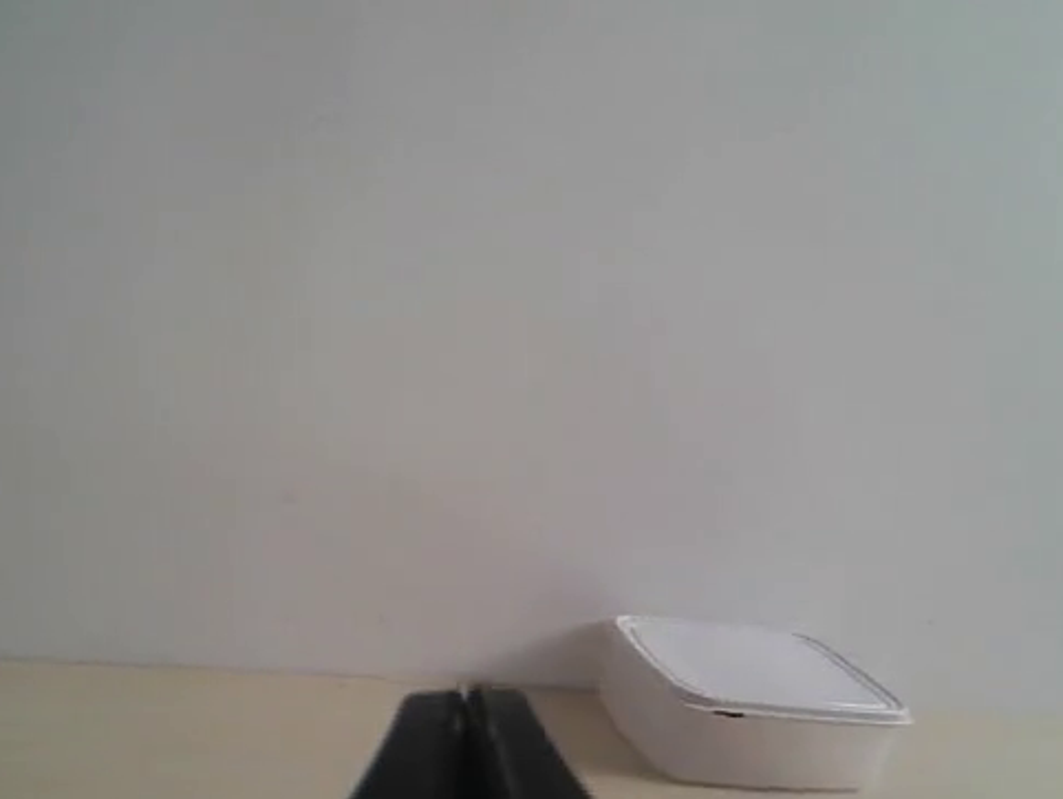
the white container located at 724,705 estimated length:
0.202m.
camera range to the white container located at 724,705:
0.686m.
